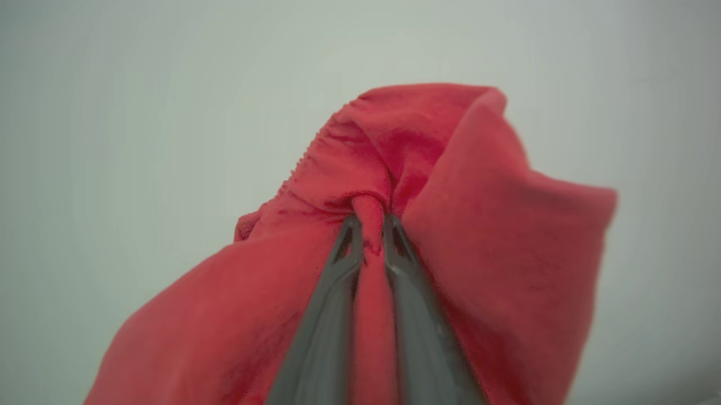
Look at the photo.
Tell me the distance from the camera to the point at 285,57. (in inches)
15.7
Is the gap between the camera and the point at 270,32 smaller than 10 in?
No.
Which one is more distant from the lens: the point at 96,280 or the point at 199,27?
point at 96,280
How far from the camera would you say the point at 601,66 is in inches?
16.6
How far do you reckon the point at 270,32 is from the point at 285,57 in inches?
1.6
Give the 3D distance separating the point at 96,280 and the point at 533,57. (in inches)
32.1
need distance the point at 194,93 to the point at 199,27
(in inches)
3.7
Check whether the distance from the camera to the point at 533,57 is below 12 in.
No.
